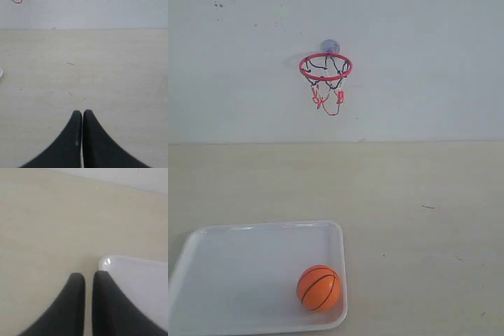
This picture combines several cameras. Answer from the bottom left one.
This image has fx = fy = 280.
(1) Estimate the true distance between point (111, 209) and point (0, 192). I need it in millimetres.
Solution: I'd say 220 mm.
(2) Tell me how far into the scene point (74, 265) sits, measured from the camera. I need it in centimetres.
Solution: Somewhere near 42.1 cm.
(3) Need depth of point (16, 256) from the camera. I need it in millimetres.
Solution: That's 413 mm.
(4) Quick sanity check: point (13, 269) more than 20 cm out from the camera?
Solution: Yep
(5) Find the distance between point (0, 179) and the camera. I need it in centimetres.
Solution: Approximately 58.1 cm.
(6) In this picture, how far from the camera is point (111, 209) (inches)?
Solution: The depth is 22.8 in.
